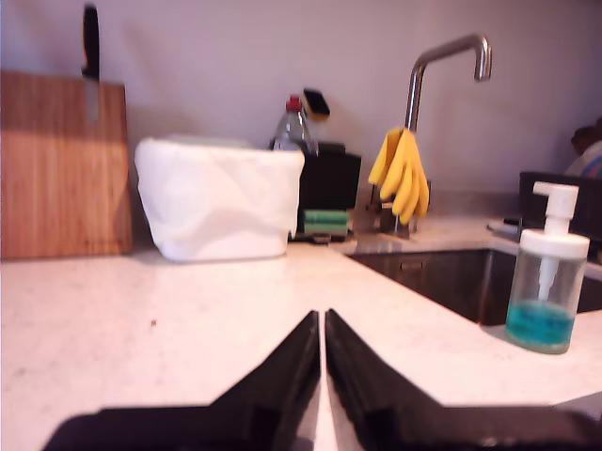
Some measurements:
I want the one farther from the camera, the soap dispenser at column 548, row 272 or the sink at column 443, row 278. Probably the sink.
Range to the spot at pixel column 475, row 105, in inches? Maybe 45.7 in.
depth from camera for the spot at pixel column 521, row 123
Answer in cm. 125.3 cm.
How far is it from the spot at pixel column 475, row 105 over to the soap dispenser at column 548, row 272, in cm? 87.2 cm or so.
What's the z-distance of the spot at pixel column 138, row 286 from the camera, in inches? That's 21.0 in.
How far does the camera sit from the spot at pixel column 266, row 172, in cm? Estimated at 65.4 cm.
